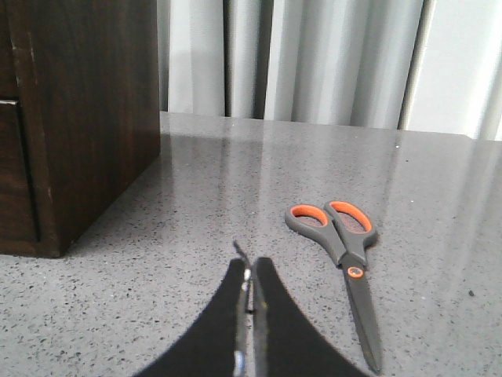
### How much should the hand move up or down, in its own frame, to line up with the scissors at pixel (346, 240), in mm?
Shift 86 millimetres down.

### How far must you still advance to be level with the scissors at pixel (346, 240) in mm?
About 178 millimetres.

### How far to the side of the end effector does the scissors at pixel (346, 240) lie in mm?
78 millimetres right, roughly.

